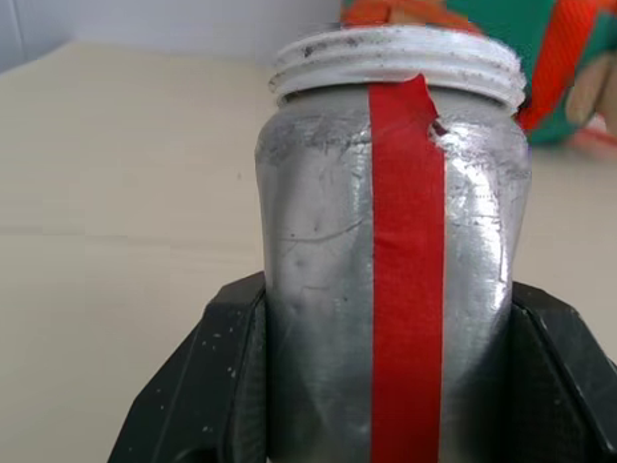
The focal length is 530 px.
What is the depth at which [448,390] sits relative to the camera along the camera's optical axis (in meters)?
0.07

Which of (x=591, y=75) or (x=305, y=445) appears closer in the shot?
(x=305, y=445)

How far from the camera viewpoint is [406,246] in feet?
0.23

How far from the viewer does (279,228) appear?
78 mm

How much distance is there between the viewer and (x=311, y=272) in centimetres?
7.3

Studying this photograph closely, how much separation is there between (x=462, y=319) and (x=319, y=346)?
2.0 centimetres

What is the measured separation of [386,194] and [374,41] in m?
0.02

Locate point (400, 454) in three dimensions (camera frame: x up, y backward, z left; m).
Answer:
(-0.030, -0.068, -0.012)

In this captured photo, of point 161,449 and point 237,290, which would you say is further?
point 237,290

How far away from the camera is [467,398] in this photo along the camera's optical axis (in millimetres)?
70

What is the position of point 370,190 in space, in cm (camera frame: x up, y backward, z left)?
(0.5, -7.1, -0.8)

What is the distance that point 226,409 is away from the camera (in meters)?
0.06

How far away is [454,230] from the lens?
0.232ft

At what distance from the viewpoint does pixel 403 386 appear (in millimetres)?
68

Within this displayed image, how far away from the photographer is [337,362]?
0.07 m

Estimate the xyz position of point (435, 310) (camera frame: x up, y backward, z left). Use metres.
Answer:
(-0.011, -0.069, -0.017)

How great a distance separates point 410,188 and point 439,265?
0.01 meters

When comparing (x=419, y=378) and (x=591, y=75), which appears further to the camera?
(x=591, y=75)

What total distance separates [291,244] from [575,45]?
1.191 ft

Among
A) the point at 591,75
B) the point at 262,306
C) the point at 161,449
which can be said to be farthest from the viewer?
the point at 591,75

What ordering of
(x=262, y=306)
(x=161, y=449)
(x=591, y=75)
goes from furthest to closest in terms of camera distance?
(x=591, y=75), (x=262, y=306), (x=161, y=449)

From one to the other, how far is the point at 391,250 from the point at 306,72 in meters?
0.03
